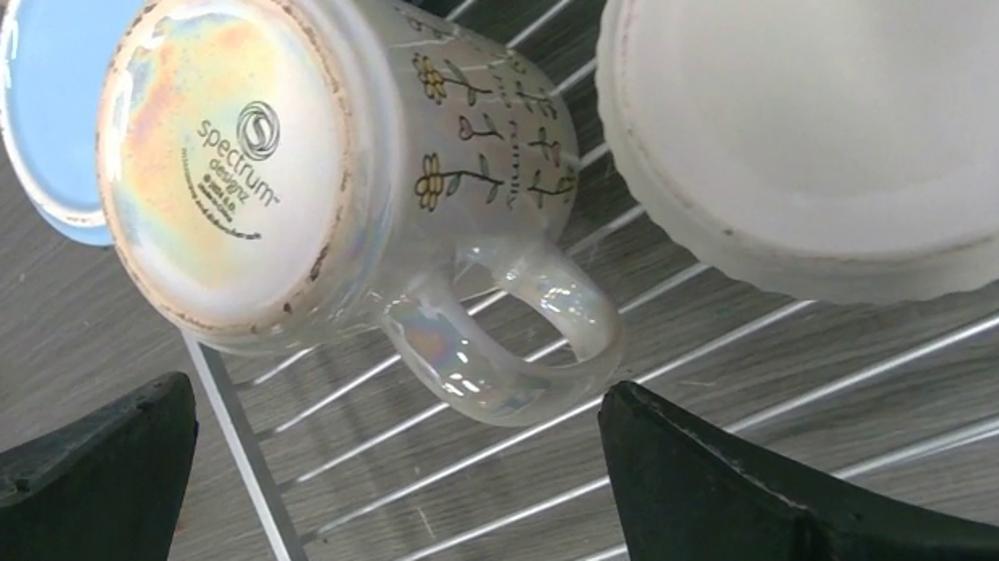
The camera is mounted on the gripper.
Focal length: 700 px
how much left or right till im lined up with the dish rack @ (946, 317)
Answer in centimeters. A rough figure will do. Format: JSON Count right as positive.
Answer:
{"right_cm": 17}
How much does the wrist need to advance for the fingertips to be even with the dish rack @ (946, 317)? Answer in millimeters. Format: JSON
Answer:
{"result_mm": 51}
